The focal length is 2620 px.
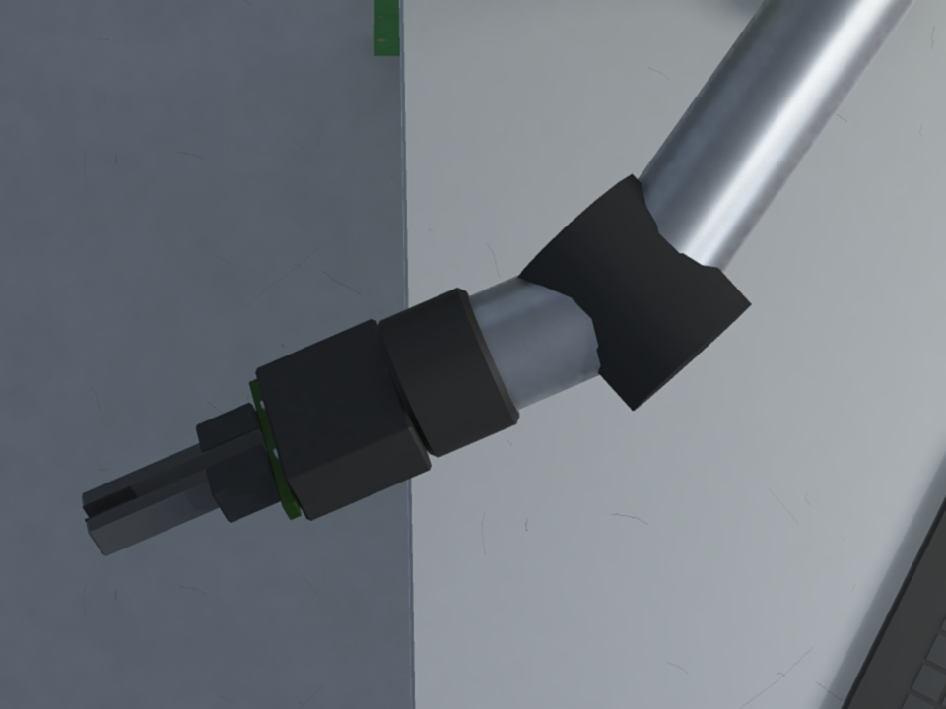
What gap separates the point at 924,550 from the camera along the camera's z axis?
149.3 cm

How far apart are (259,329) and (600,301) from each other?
113.7 centimetres

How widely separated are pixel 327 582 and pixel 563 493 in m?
0.777

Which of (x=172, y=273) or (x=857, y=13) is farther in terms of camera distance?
(x=172, y=273)

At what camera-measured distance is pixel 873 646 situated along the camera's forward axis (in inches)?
58.52

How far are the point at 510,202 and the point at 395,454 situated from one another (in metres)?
0.380

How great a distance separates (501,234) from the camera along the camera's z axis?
152.2 cm

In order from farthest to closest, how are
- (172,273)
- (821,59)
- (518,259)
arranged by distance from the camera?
(172,273) > (518,259) > (821,59)

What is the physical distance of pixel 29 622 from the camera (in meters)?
2.234

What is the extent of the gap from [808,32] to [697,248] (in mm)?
110

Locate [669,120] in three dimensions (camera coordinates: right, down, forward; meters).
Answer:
(0.115, -0.137, 1.536)

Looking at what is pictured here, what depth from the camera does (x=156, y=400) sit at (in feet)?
7.436

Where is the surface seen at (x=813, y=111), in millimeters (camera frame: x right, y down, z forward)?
(154, -110, 1186)

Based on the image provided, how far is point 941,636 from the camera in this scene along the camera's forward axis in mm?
1485

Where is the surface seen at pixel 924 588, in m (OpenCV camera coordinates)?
(0.256, 0.133, 1.489)

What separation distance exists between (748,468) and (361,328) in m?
0.363

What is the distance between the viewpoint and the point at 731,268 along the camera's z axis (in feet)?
5.002

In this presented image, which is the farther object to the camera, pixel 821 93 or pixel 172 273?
pixel 172 273

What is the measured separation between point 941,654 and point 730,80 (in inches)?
17.42

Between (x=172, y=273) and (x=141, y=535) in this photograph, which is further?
(x=172, y=273)

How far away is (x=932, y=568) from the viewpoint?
1.491 metres

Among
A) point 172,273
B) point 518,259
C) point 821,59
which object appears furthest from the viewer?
point 172,273

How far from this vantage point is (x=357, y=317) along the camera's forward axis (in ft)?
7.494
